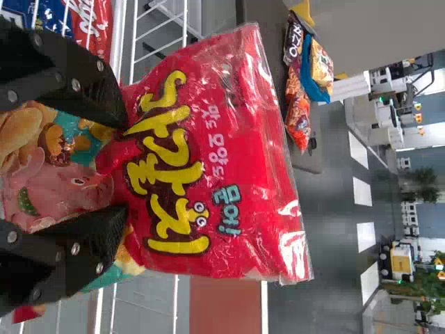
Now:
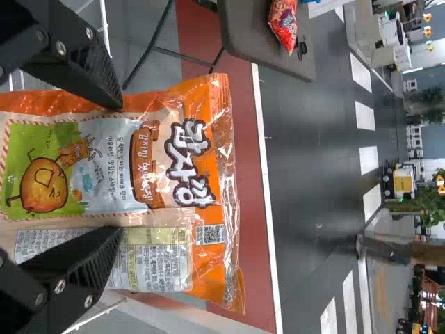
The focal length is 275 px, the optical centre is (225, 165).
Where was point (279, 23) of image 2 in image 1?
[295, 127]
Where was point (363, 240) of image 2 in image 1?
[361, 327]
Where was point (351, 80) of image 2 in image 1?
[349, 156]
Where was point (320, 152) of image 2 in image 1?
[318, 228]
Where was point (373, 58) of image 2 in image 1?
[369, 137]
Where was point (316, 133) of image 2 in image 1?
[316, 209]
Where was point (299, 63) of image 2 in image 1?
[309, 159]
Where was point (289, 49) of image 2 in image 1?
[302, 148]
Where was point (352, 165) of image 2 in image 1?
[350, 243]
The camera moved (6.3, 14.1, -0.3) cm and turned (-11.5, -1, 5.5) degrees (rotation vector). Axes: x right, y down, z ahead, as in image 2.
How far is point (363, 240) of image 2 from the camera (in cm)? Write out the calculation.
In image 1: (361, 327)
Lens distortion: small
Corrected for the turn = (361, 327) rotated by (11.5, 1, -5.5) degrees = (366, 248)
Disparity in y = 248 - 240 = 8 px, too small to triangulate
Depth by eye ≈ 490.2 cm
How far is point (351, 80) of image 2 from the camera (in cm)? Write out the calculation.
In image 1: (349, 156)
Lens distortion: small
Corrected for the turn = (349, 156) rotated by (11.5, 1, -5.5) degrees = (355, 87)
Disparity in y = 87 - 80 = 7 px, too small to triangulate
Depth by eye ≈ 483.5 cm
